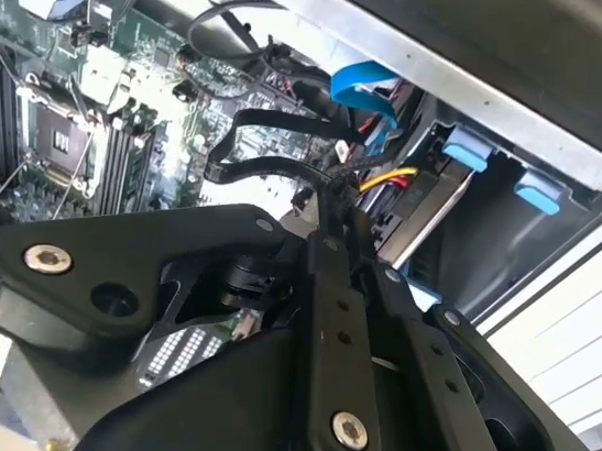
Q1. Which one is less deep in the scene, the spot at (419, 407) or the spot at (31, 77)?
A1. the spot at (419, 407)

Q2. Please report the distance between the lens and the spot at (45, 80).
A2. around 14.3 in

Q3. Between the spot at (45, 80) and the spot at (153, 227), what's the distance?
A3. around 13.7 in

Q4. Need depth of the spot at (55, 384) from the camera.
A4. around 2.6 in

Q5. How far back from the lens is the spot at (173, 99)?
A5. around 13.4 in

Q6. How far into the scene is the spot at (575, 344), counting from the camera?
A6. around 15.3 in

